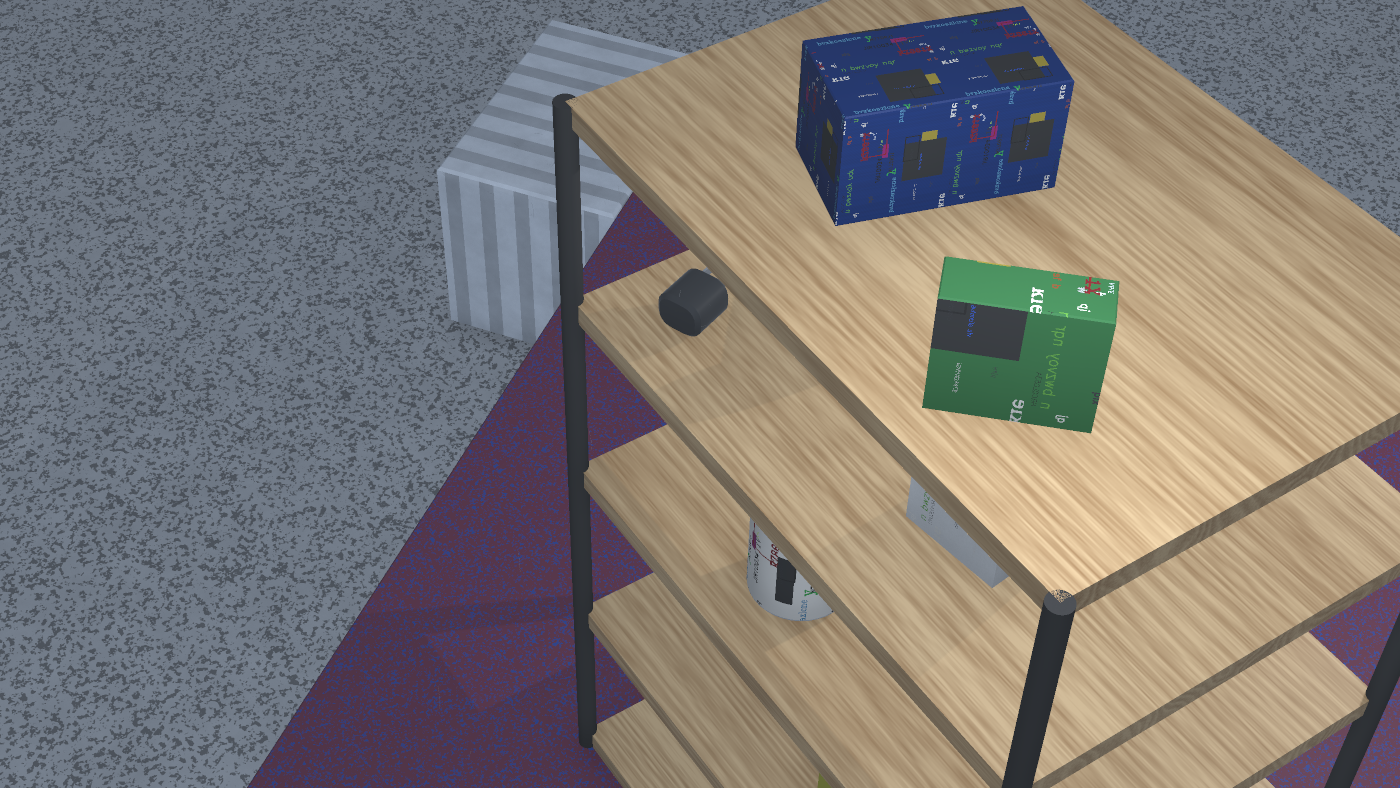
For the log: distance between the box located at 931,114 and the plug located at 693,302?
Looks like 0.23 m.
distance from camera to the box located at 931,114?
It's about 1.02 m away.
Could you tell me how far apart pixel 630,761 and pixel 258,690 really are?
It's about 1.04 m.
